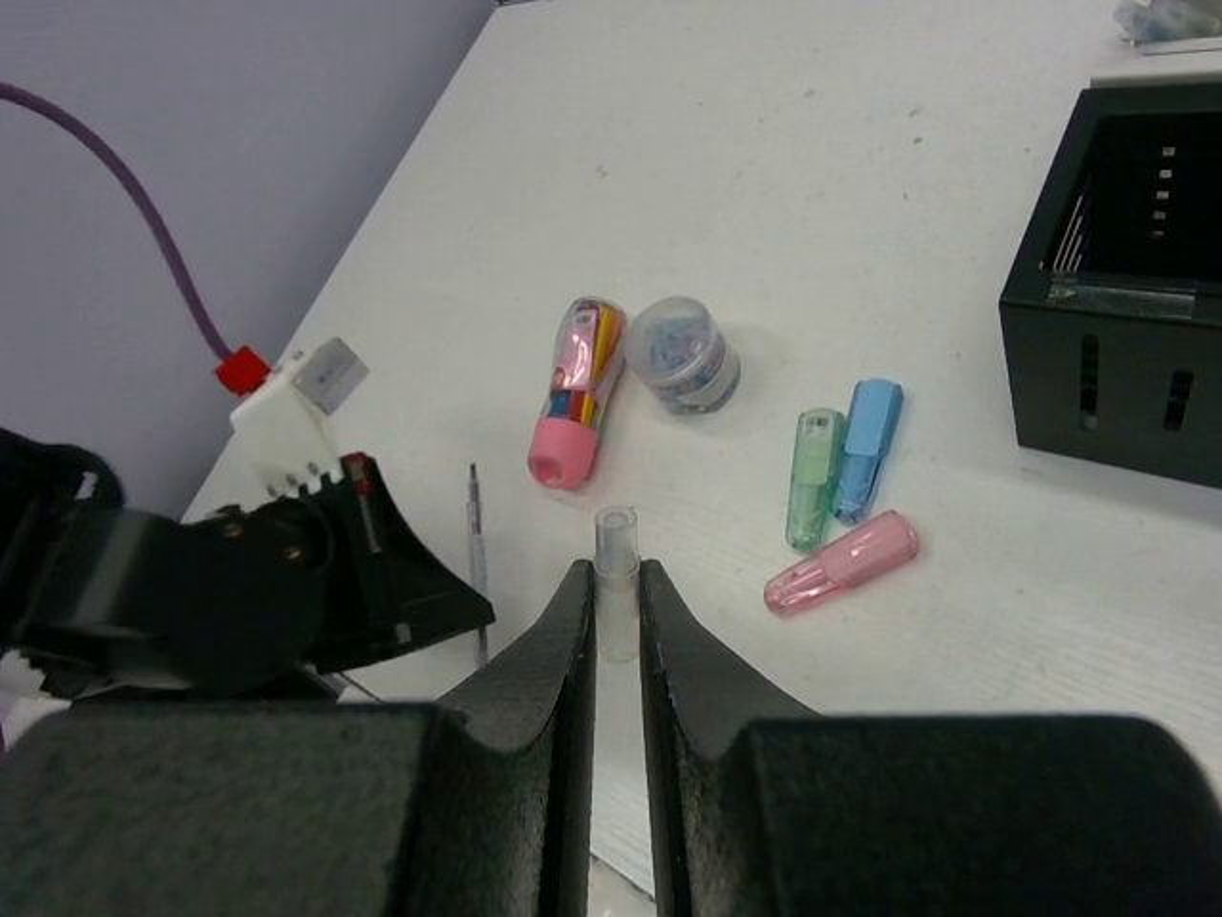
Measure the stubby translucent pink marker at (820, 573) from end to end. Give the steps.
Real span ≈ 8.5 cm
Edge pixels: (766, 601), (912, 528)
Span in pixels = √((912 − 766)² + (601 − 528)²) = 163 px
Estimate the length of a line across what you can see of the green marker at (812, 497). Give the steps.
Real span ≈ 8.4 cm
Edge pixels: (807, 551), (822, 409)
Span in pixels = √((822 − 807)² + (551 − 409)²) = 143 px
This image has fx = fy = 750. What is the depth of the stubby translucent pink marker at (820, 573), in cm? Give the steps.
Distance from the camera = focal length × real span ÷ span in pixels = 750 × 8.5 ÷ 163 = 39.1 cm
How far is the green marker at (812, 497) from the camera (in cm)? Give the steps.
Distance from the camera = focal length × real span ÷ span in pixels = 750 × 8.4 ÷ 143 = 44.1 cm
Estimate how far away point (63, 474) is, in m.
0.267
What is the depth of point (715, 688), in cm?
8.5
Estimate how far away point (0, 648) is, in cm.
23.1
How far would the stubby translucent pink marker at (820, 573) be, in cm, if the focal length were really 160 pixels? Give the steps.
Distance from the camera = focal length × real span ÷ span in pixels = 160 × 8.5 ÷ 163 = 8.3 cm
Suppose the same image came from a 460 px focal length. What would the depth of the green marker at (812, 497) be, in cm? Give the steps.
Distance from the camera = focal length × real span ÷ span in pixels = 460 × 8.4 ÷ 143 = 27.0 cm
